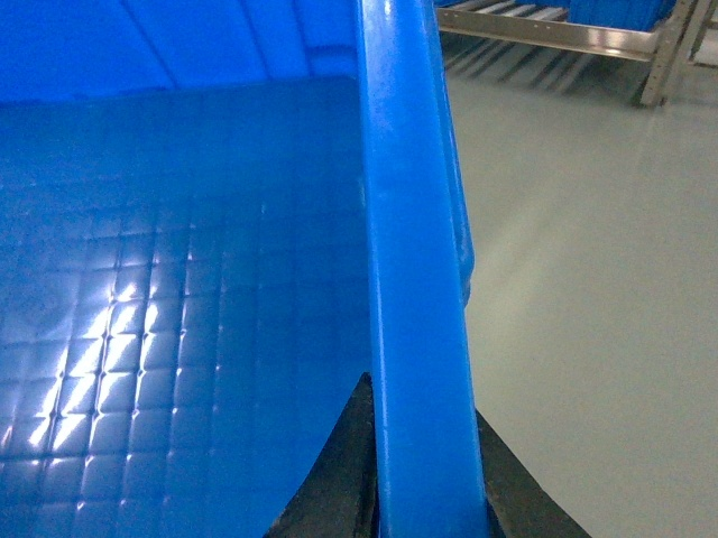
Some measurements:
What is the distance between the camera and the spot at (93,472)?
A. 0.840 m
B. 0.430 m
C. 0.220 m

C. 0.220 m

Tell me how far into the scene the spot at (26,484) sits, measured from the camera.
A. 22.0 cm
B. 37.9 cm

A. 22.0 cm

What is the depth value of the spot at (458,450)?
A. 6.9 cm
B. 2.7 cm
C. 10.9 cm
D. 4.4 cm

A. 6.9 cm

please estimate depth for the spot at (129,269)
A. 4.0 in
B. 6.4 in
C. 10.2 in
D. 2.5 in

C. 10.2 in

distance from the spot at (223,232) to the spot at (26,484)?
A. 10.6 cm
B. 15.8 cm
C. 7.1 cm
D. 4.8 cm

B. 15.8 cm

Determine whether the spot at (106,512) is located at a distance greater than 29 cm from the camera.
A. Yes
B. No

B. No

